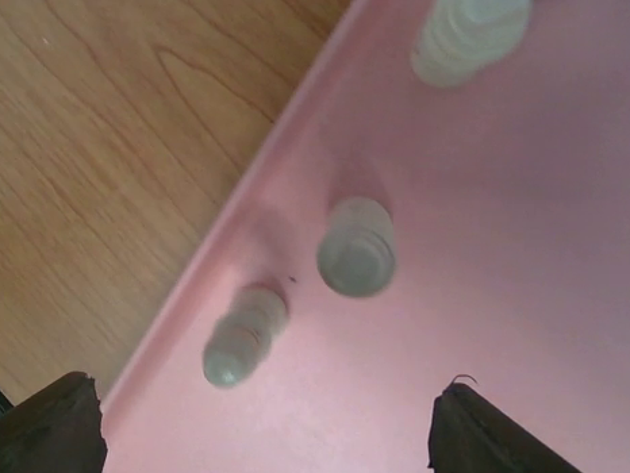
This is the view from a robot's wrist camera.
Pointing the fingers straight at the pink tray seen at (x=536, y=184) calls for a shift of 2.7 inches right and 0.8 inches up.
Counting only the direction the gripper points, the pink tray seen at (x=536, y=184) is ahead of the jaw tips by 2.2 inches.
